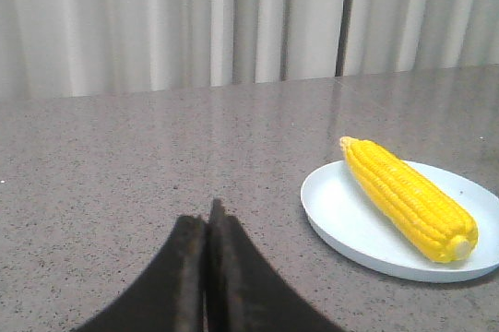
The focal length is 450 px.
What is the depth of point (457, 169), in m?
0.52
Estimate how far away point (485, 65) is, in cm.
91.9
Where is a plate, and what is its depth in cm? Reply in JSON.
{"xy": [342, 215], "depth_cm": 42.7}
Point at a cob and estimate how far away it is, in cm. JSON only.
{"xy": [439, 227], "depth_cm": 35.1}
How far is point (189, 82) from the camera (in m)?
0.82
